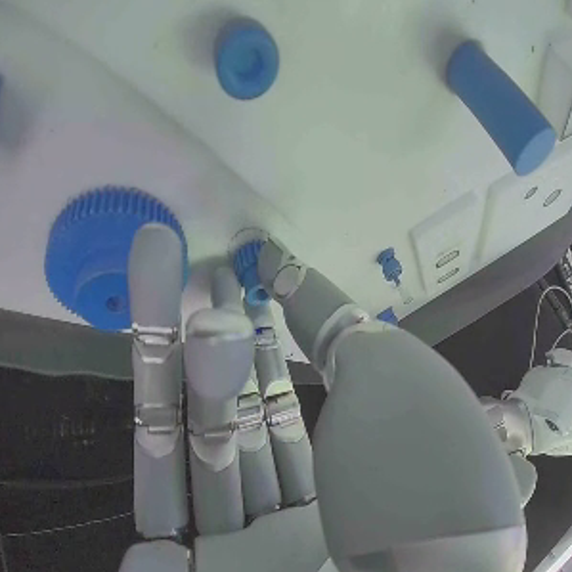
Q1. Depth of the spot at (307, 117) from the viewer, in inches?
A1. The camera is 3.2 in from the spot at (307, 117).

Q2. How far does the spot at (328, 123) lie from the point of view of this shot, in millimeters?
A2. Close to 85 mm.

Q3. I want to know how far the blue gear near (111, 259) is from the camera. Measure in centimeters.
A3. I'd say 8.8 cm.

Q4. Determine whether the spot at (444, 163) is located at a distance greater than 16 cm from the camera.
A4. No

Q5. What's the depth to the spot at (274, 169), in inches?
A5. It's about 3.8 in away.

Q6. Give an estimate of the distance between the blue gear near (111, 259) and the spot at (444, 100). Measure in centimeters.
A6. roughly 13.6 cm

